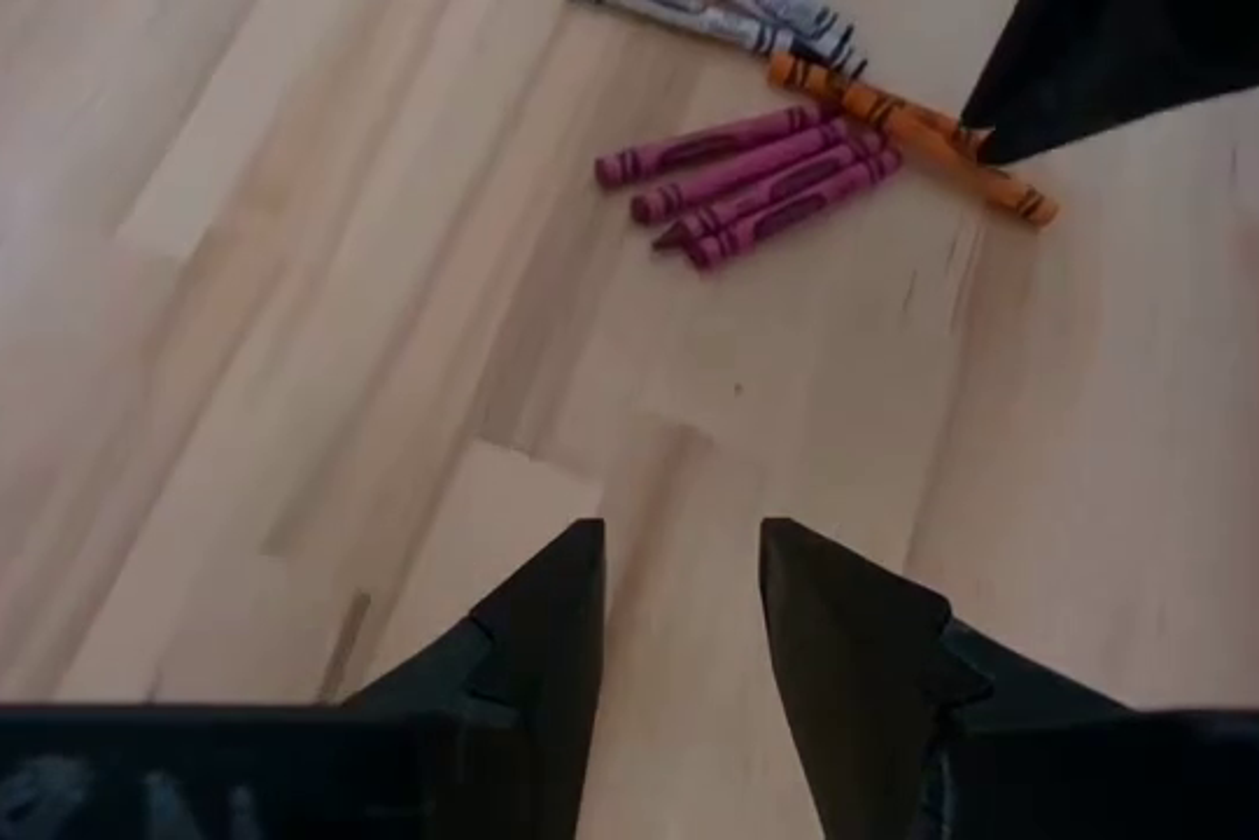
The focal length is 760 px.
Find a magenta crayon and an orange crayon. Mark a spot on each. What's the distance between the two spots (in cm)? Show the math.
Magenta crayon: at (749, 232), depth ≈ 23.8 cm
Orange crayon: at (945, 143), depth ≈ 25.5 cm
Difference in the image plane ≈ 7.8 cm
Depth difference = 25.5 - 23.8 = 1.7 cm
Distance = √(difference in the image plane² + depth difference²) = √(7.8² + 1.7²) = 8.0 cm
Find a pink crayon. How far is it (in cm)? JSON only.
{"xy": [733, 138], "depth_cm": 24.8}
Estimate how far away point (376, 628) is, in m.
0.202
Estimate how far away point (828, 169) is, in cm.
25.0
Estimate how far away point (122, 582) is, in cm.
19.7
